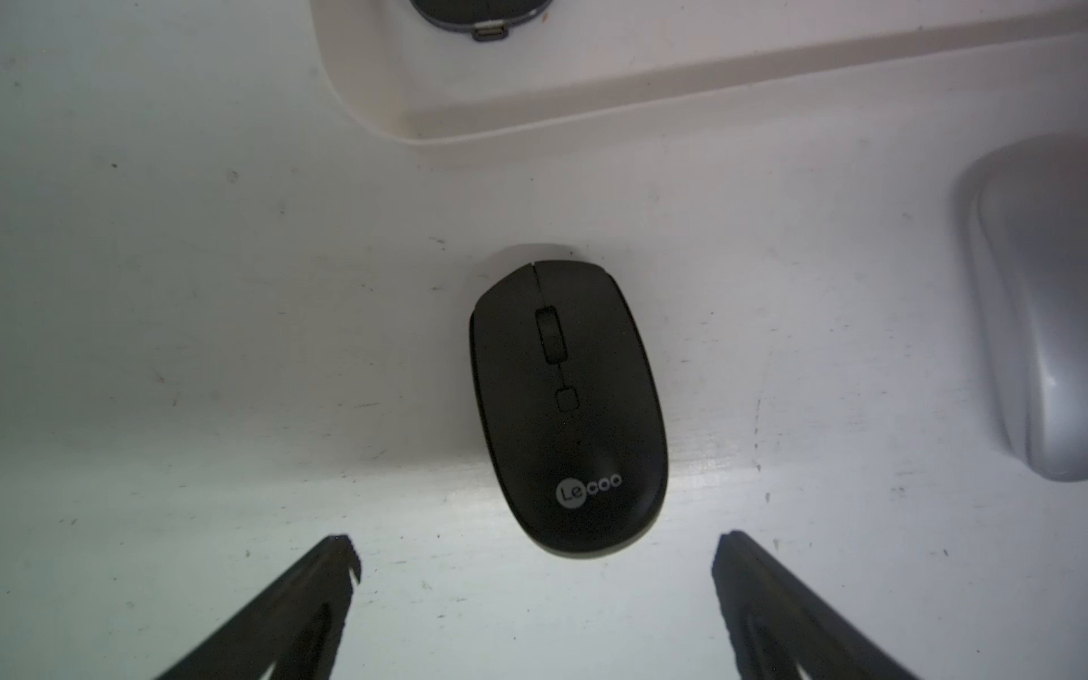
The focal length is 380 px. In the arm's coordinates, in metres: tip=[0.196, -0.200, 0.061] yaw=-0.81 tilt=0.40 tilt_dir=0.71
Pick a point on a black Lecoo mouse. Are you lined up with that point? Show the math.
Black Lecoo mouse: at (568, 407)
Going straight down, the gripper lands at: (536, 493)
Offset right in the image ≈ 0.011 m
Offset up in the image ≈ 0.027 m
Image right, in the arm's axes = (cos(yaw), sin(yaw)) = (cos(-0.81), sin(-0.81)) = (0.689, -0.724)
Image up, in the arm's axes = (-sin(yaw), cos(yaw)) = (0.724, 0.689)
Move = offset right * image right + offset up * image up = 0.011 * (0.689, -0.724) + 0.027 * (0.724, 0.689) = (0.027, 0.011) m
Target = tip + move = (0.196, -0.200) + (0.027, 0.011) = (0.223, -0.189) m
Length of the move = sqrt(0.027^2 + 0.011^2) = 0.029 m
Lined up (within 0.02 m)? 0.029 >= 0.02, so no
